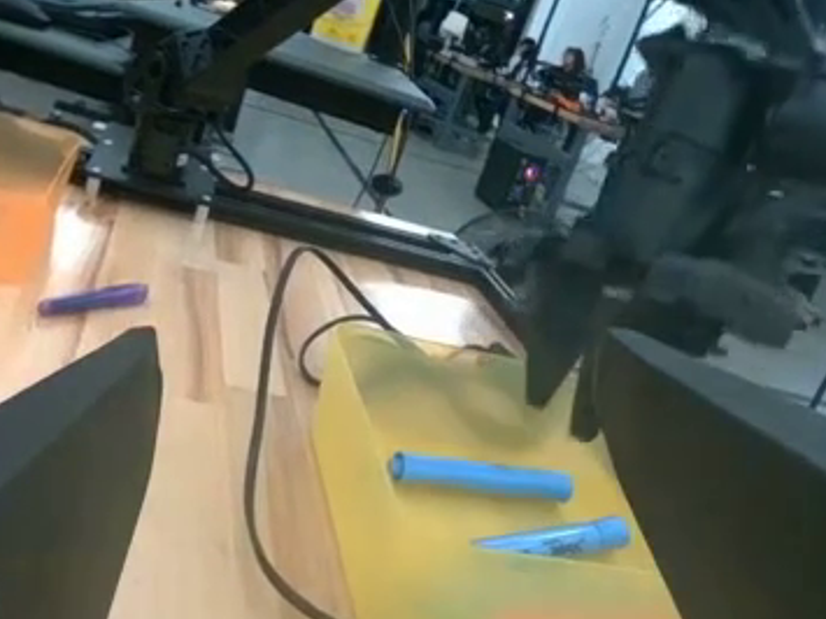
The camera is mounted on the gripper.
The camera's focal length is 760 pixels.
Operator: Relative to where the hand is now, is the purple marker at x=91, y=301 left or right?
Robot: I'm going with left.
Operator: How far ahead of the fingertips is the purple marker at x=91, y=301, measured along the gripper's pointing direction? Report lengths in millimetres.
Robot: Around 367 mm to go.
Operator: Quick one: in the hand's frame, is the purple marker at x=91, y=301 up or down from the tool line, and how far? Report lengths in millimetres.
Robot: It's 168 mm down.
